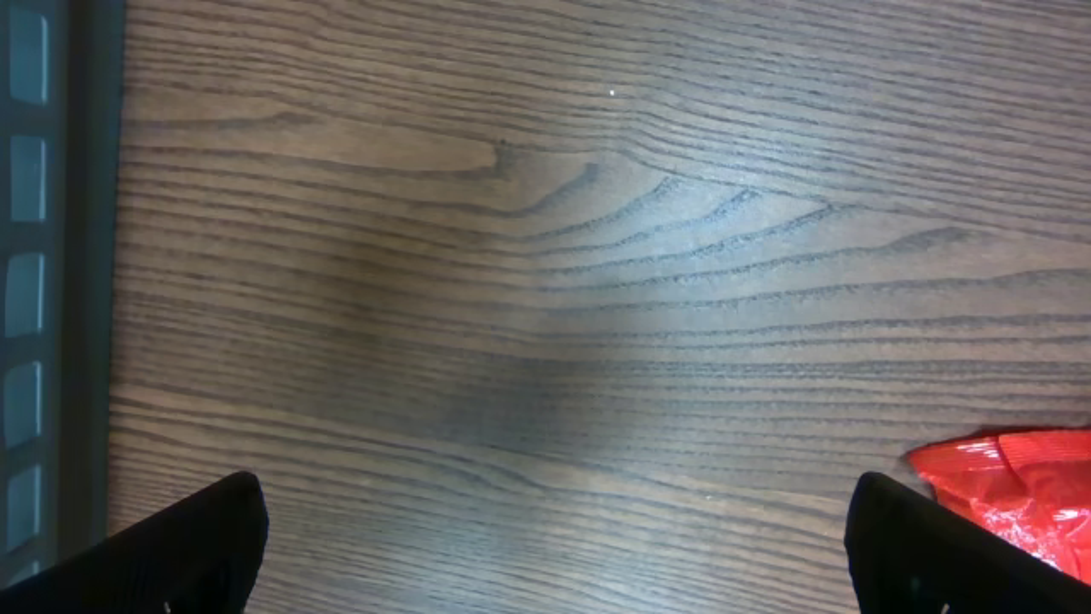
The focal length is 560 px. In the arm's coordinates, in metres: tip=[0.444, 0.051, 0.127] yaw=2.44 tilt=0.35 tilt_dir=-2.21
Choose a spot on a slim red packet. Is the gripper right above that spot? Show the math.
Slim red packet: at (1010, 480)
Spot straight below the gripper: (553, 356)
Error right in the image ≈ 0.192 m
Error up in the image ≈ -0.051 m
Image right, in the arm's axes = (cos(yaw), sin(yaw)) = (cos(2.44), sin(2.44)) = (-0.764, 0.645)
Image up, in the arm's axes = (-sin(yaw), cos(yaw)) = (-0.645, -0.764)
Move = error right × image right + error up × image up = 0.192 × (-0.764, 0.645) + (-0.051) × (-0.645, -0.764) = (-0.114, 0.163) m
Goal = tip + move = (0.444, 0.051) + (-0.114, 0.163) = (0.330, 0.214) m
Length of the move = √((-0.114)² + 0.163²) = 0.199 m
Lined up (within 0.02 m)? 0.199 ≥ 0.02, so no
